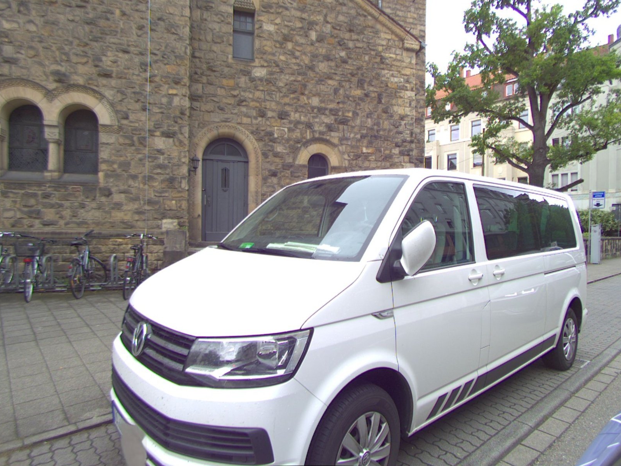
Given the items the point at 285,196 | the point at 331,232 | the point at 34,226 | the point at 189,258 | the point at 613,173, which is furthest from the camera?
the point at 613,173

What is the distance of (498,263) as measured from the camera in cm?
295

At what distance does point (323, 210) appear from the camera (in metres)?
4.07

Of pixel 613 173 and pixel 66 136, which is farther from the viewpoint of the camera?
pixel 613 173

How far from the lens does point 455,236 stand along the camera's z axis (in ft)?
9.58

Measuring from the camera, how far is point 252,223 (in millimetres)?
3413

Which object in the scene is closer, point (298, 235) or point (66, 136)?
point (298, 235)

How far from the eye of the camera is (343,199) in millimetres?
4054

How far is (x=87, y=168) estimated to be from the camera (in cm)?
872

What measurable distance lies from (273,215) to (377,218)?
1.53 metres

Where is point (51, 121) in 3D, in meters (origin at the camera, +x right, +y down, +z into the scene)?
(-5.48, -2.27, 8.18)

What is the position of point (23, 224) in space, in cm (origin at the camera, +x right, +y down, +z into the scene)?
(-594, -16, 805)

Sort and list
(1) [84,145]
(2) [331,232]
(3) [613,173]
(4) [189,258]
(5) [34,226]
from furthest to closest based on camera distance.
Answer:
(3) [613,173] → (1) [84,145] → (5) [34,226] → (4) [189,258] → (2) [331,232]

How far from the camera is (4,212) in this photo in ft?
26.1

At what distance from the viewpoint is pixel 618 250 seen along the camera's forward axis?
21.6 m

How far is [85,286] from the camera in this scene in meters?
7.63

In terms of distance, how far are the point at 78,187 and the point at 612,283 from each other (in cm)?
1393

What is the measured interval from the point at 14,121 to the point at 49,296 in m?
3.98

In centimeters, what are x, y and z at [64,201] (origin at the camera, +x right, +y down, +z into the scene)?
(-524, -65, 827)

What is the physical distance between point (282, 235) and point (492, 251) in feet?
5.45

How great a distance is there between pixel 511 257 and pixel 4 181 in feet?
30.7

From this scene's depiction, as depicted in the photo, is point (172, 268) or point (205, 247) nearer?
point (172, 268)

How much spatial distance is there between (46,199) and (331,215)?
715cm
